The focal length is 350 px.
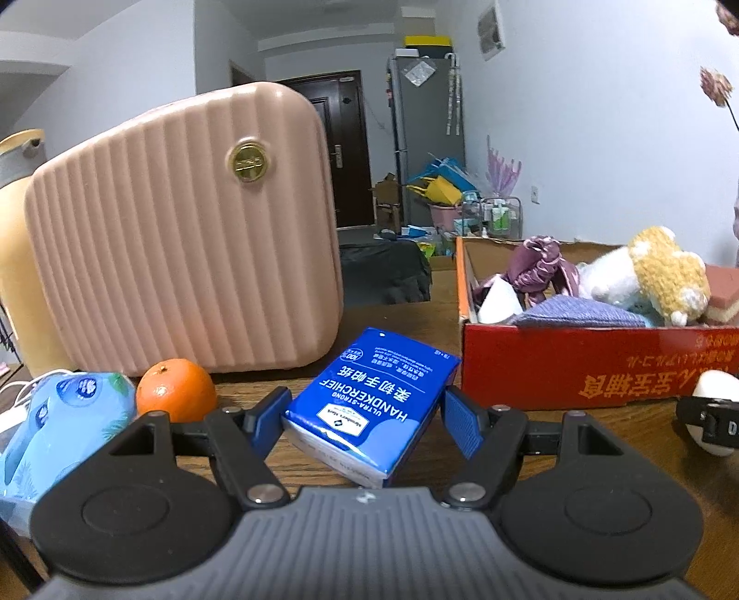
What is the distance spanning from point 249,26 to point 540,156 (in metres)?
3.531

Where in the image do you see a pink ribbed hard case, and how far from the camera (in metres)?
(184, 230), 0.225 metres

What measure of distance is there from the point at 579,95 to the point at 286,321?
4.657ft

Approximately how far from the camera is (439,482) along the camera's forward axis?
18.0 centimetres

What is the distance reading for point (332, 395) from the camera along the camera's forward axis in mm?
137

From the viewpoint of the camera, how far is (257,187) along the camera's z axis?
21.7 cm

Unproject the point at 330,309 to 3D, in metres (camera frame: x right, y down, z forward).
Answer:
(-0.030, 0.001, 0.274)

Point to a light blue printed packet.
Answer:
(60, 424)

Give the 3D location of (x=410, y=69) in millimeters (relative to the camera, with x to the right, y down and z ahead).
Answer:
(345, -1924, 2289)

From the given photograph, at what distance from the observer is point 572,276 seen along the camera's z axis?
269 mm

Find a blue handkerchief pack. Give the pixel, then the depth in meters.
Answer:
[374, 406], 0.132 meters

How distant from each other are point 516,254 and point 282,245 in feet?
0.643

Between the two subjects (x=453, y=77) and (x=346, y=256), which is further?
(x=453, y=77)

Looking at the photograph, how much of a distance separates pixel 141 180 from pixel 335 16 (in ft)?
13.816

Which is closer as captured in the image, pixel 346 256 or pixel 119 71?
pixel 346 256

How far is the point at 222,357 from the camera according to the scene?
270 mm

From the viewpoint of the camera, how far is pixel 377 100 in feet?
12.720

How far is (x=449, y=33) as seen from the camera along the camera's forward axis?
87.72 inches

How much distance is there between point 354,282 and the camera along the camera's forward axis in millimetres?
1077

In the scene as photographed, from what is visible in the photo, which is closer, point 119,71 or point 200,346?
point 200,346
